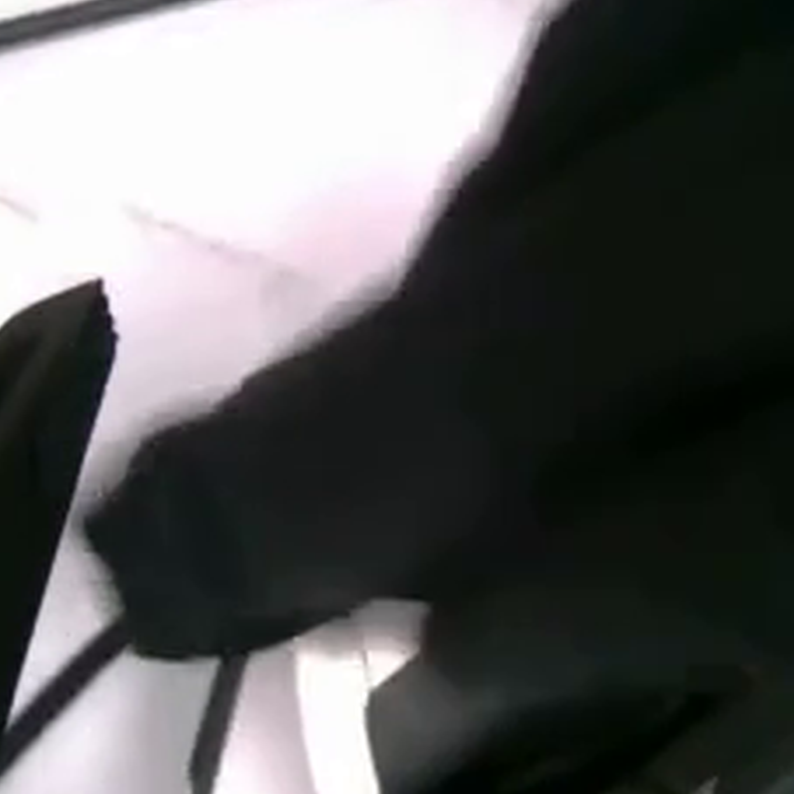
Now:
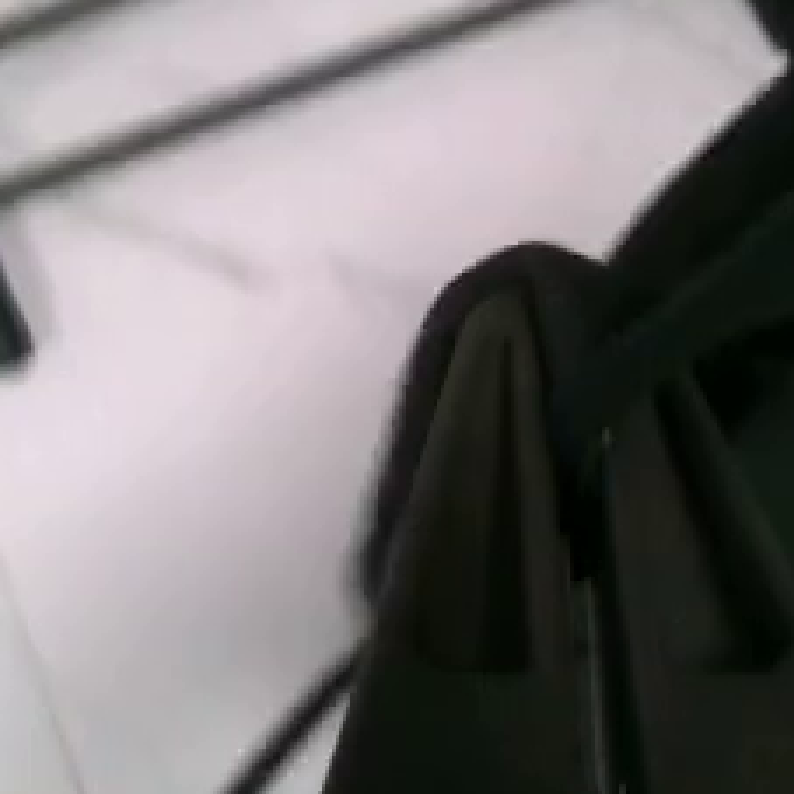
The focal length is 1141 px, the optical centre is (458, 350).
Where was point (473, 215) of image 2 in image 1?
[278, 167]
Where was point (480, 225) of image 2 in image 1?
[285, 179]
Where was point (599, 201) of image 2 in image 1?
[409, 164]
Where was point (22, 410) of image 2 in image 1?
out of view
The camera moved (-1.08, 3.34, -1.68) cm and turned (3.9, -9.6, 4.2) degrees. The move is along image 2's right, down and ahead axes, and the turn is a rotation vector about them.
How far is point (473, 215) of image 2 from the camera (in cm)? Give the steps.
In image 1: (278, 167)
Lens distortion: small
Without the rotation = (278, 167) rotated by (-3.9, 9.6, -4.2) degrees = (461, 254)
Shift in y = 254 - 215 = 39 px
Pixels from centre = 254 - 350 = -96 px
Depth = (focal length · move down - pixels from centre · move ahead) / shift = (1141 · 3.34 - (-96) · (-1.68)) / 39 = (3810.94 - 161.28) / 39 = 3649.66 / 39 = 93.6 cm
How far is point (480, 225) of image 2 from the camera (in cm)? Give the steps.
In image 1: (285, 179)
Lens distortion: small
Without the rotation = (285, 179) rotated by (-3.9, 9.6, -4.2) degrees = (469, 265)
Shift in y = 265 - 225 = 40 px
Pixels from centre = 265 - 350 = -85 px
Depth = (focal length · move down - pixels from centre · move ahead) / shift = (1141 · 3.34 - (-85) · (-1.68)) / 40 = (3810.94 - 142.8) / 40 = 3668.14 / 40 = 91.7 cm
